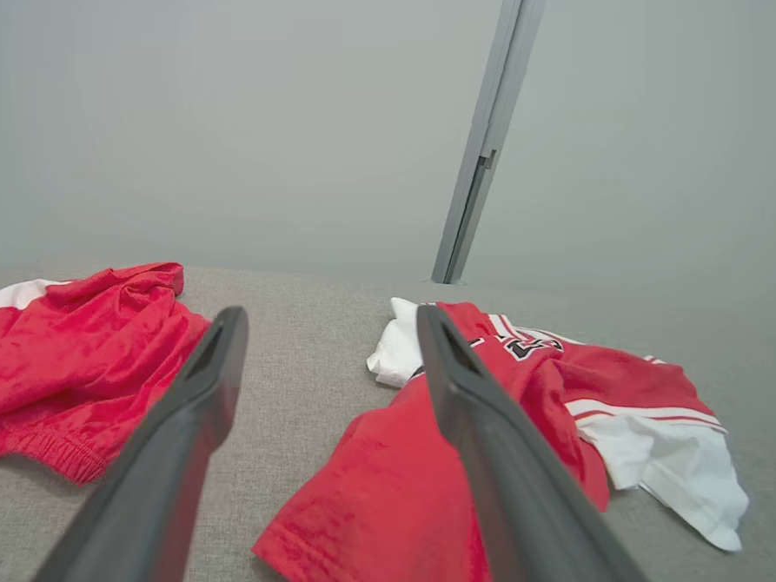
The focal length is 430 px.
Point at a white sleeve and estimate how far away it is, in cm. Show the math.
Location: (665, 457)
Endpoints: (594, 416), (747, 506)
Apparent size = sqrt((747 - 594)^2 + (506 - 416)^2) = 178 px
True size ≈ 11.2 cm
Depth = focal length * true size / apparent size = 430 * 11.2 / 178 = 27.1 cm
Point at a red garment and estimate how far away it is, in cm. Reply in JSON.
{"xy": [27, 374], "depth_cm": 25.1}
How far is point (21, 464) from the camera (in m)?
0.239
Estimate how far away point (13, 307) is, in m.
0.360
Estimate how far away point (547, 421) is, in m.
0.249
